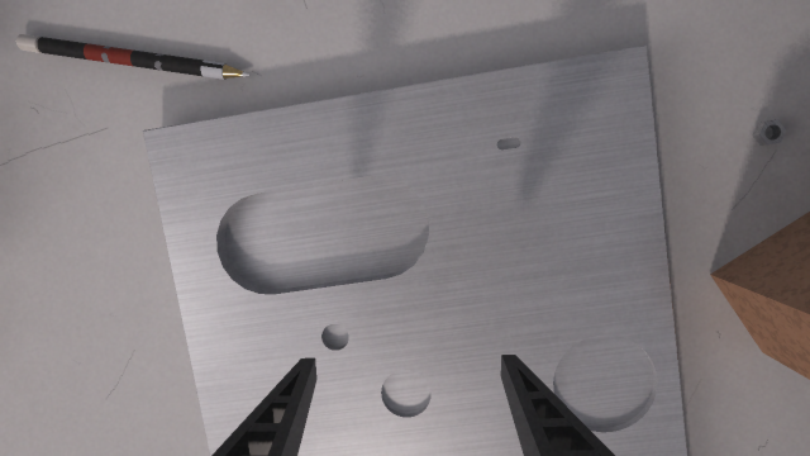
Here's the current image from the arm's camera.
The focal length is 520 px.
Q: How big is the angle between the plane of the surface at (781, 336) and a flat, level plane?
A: Around 90°.
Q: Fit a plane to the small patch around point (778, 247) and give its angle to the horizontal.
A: Around 90°.
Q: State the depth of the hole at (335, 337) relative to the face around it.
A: Around 0.4 cm.
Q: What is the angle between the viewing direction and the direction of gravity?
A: Around 8°.
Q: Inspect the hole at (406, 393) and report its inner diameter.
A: Around 2.2 cm.
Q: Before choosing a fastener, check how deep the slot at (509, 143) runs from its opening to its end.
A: Around 0.3 cm.
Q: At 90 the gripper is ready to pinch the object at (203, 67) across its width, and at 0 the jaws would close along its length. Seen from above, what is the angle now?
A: Around 9°.
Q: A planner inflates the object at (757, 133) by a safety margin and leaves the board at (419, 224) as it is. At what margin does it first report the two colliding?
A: Around 4.6 cm.
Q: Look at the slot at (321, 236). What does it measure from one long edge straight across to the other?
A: Around 4.5 cm.
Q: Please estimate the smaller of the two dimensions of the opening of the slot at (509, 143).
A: Around 0.4 cm.
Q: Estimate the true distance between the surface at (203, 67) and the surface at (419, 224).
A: Around 11.7 cm.
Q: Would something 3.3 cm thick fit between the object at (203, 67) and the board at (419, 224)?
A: No.
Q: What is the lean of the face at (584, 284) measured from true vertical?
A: Around 90°.
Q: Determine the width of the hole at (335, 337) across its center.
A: Around 1.2 cm.
